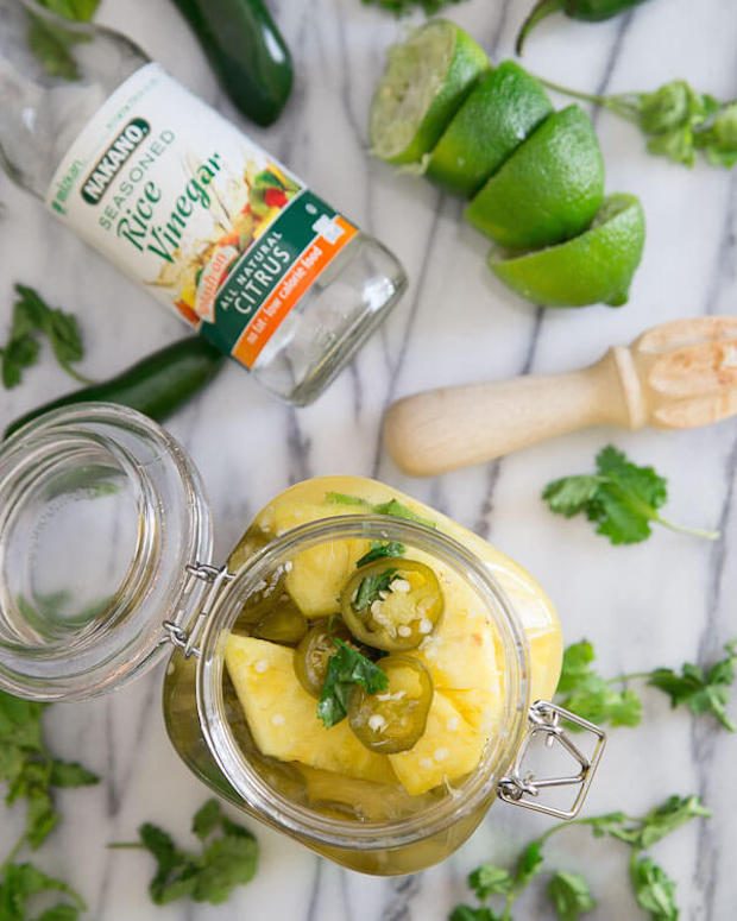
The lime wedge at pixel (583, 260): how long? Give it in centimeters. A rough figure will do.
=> My estimate is 5 centimeters.
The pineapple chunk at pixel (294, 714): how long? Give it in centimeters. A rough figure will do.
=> My estimate is 6 centimeters.
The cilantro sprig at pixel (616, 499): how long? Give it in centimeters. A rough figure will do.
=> My estimate is 6 centimeters.
